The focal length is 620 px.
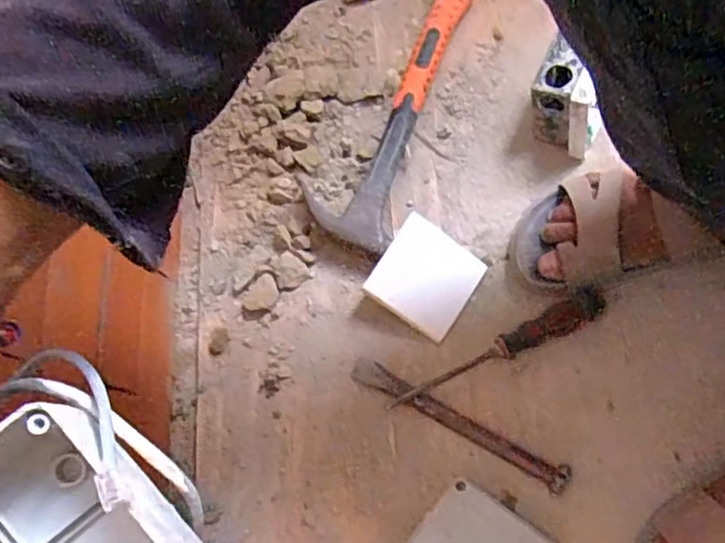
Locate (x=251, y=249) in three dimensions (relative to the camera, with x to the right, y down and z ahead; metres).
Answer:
(-0.101, -0.019, 0.597)

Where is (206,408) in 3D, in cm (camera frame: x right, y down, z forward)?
(-13.8, 12.3, 56.0)

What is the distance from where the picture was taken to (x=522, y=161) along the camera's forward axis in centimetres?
62.0

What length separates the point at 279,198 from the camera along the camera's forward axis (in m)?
0.61

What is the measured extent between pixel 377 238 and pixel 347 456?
0.646 ft

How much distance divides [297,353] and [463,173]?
23.9cm

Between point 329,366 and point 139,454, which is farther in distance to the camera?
point 329,366

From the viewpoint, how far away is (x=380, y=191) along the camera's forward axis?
588mm

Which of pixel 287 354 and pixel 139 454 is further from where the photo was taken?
pixel 287 354

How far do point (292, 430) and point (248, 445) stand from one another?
0.04m

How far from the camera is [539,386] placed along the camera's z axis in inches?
20.92

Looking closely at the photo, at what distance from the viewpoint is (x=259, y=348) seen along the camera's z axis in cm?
56.9

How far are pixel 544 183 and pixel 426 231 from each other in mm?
138

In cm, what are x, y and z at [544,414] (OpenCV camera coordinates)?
(16.1, 12.6, 52.7)

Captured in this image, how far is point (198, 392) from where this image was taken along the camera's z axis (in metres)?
0.57

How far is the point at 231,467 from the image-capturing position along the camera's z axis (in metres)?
0.54

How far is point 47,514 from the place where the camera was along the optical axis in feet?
0.85

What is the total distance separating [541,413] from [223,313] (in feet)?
0.99

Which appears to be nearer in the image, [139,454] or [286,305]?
[139,454]

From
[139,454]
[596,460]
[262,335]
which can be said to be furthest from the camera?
[262,335]

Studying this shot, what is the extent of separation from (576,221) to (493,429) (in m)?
0.20

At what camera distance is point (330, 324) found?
1.885 feet

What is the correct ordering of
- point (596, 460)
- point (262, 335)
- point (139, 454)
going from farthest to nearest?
point (262, 335)
point (596, 460)
point (139, 454)
